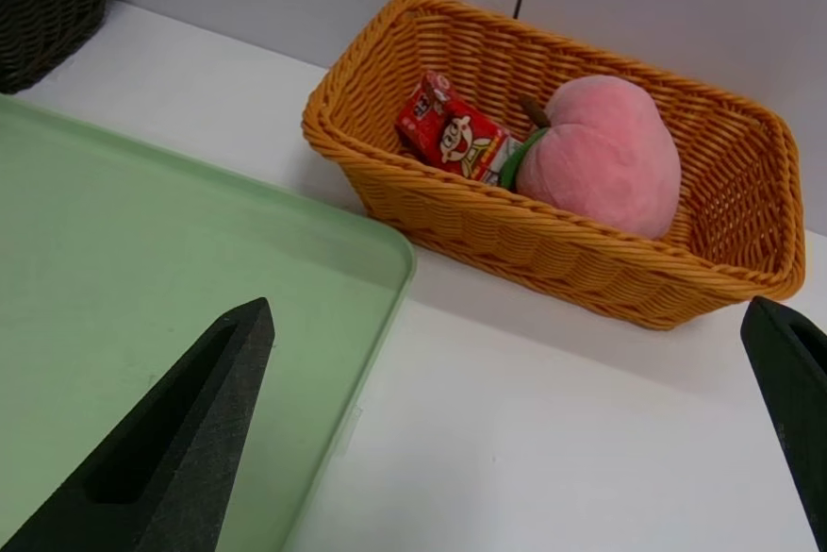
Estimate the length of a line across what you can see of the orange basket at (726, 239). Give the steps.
Physical size ~ 29.0 cm
Edge pixels: (319, 86), (804, 250)
Apparent size = sqrt((804 - 319)**2 + (250 - 86)**2) = 512 px
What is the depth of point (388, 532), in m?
0.30
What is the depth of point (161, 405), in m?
0.09
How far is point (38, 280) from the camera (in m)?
0.34
